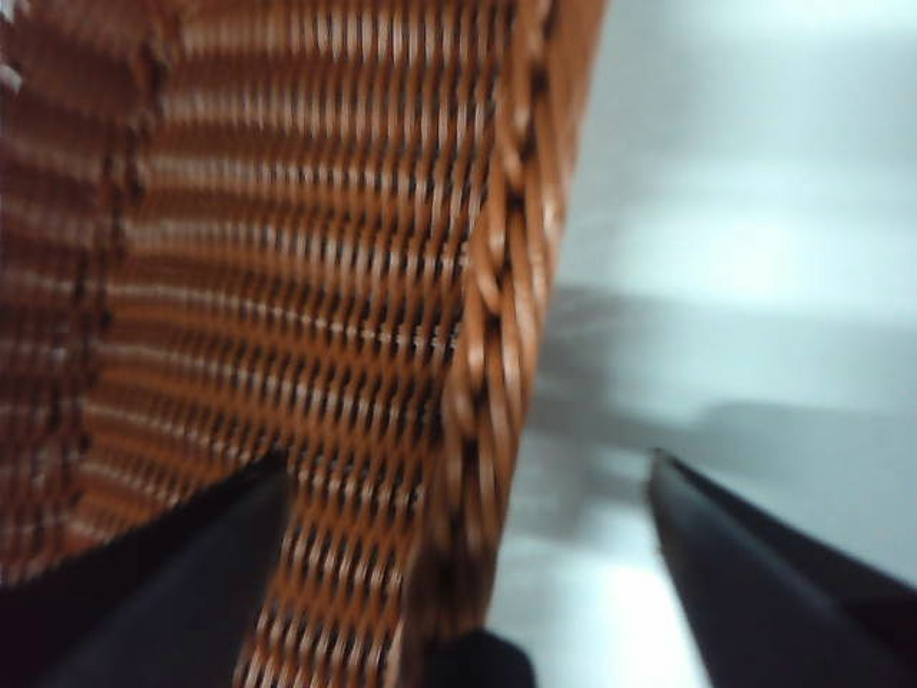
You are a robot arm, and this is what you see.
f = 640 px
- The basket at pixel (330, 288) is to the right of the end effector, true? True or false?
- False.
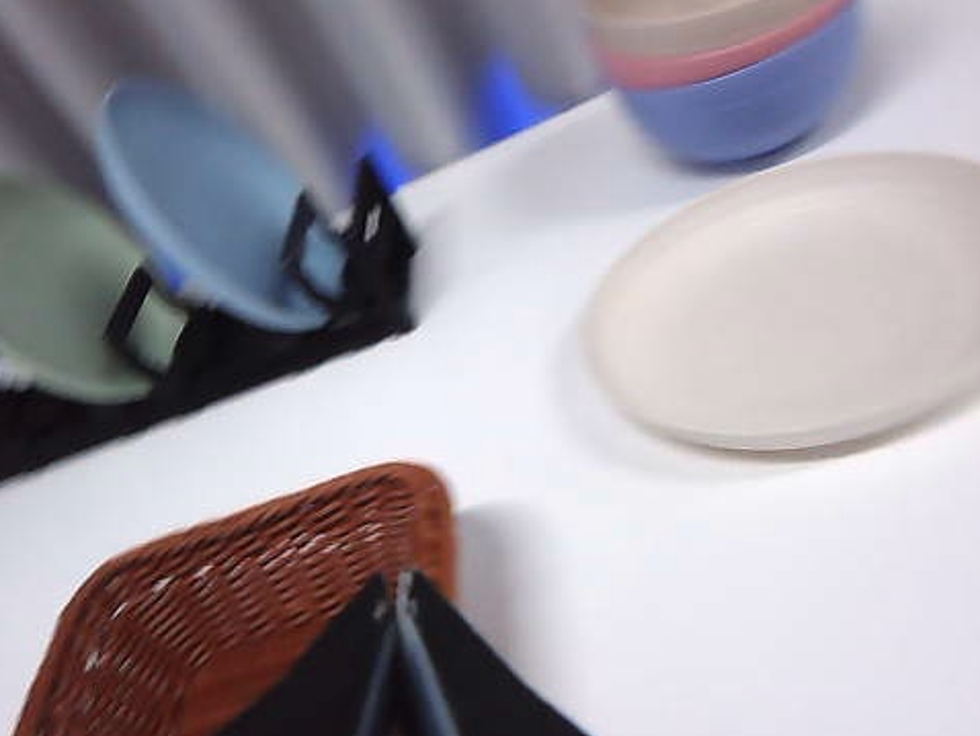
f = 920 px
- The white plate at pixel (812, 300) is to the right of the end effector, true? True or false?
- True.
